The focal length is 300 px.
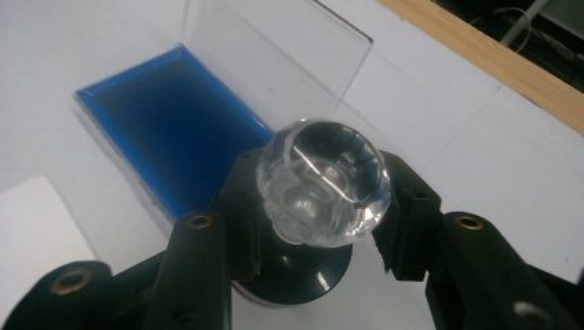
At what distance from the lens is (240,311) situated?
16.0cm

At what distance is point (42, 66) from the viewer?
0.23 meters

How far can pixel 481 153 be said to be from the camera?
23.7 cm

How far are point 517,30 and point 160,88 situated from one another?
5.194 ft

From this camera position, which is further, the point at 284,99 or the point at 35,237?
the point at 284,99

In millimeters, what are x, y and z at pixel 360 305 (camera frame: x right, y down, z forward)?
(39, 80, 169)

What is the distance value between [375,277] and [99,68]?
0.25m

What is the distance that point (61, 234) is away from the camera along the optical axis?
6.65 inches

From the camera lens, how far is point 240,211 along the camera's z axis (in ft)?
0.24

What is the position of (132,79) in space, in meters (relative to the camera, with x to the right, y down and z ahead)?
(-0.114, -0.062, 0.214)

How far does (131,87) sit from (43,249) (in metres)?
0.11

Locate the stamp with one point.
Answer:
(321, 184)

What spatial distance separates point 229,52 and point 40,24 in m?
0.16

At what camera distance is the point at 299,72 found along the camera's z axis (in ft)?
0.85

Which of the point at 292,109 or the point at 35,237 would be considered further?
the point at 292,109

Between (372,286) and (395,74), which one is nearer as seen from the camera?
(372,286)

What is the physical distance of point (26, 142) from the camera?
19.5 cm

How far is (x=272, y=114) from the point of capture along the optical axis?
231mm
